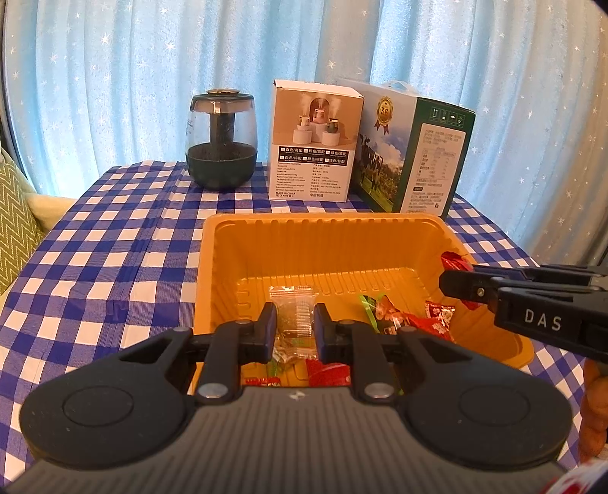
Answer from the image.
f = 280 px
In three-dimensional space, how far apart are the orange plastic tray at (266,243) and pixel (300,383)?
~14 cm
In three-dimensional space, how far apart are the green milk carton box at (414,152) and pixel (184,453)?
~41 cm
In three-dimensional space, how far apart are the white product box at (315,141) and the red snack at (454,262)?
~30 cm
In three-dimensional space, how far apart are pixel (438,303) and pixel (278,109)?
~34 cm
